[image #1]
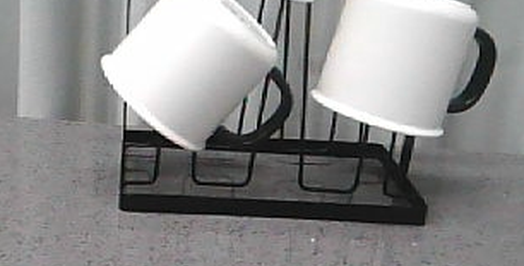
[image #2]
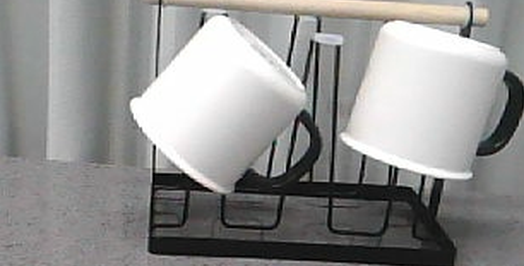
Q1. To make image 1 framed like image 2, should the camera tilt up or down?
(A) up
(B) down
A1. A

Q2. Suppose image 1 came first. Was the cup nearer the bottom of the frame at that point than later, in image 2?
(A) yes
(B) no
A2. B

